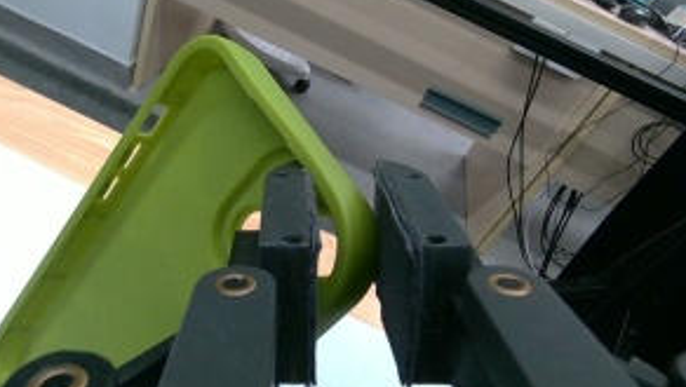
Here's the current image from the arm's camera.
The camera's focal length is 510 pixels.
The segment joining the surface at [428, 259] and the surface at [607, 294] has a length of 1.24 meters.
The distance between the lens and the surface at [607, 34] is 1.16 meters.
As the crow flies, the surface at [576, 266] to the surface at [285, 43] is 0.92 meters.
